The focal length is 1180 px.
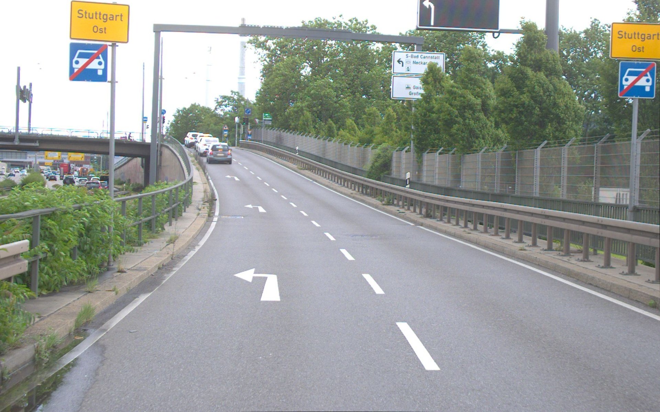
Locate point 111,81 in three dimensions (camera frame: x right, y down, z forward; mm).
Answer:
(-3301, -1833, 17973)

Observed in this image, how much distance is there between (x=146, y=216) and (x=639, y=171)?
9.37 m

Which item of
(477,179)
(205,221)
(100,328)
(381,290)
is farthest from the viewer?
(477,179)

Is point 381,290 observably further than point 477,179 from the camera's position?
No

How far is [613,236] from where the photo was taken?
18798 mm

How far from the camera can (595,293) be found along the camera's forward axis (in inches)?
651

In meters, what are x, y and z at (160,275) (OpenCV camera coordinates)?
(-2.56, 1.12, 17.93)

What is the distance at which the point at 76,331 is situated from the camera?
37.1 feet

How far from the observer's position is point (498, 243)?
84.9ft

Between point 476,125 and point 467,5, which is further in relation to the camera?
point 476,125

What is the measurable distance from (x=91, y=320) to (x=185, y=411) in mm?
4177

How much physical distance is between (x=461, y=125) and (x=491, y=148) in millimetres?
1211

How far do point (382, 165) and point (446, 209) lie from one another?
18.0 m

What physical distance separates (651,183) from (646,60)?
2.23 m

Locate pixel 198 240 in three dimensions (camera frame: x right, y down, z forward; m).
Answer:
(-2.84, 0.85, 25.82)

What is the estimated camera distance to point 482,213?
3445 cm

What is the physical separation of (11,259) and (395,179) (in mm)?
42835

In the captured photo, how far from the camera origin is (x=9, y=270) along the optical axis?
10.8m

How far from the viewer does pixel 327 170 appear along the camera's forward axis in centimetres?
7466

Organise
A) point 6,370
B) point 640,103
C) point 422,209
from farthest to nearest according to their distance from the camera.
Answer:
1. point 422,209
2. point 640,103
3. point 6,370

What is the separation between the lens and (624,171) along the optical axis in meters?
21.9

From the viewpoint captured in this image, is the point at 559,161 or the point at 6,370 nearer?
the point at 6,370

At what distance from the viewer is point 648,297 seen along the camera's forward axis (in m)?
15.1
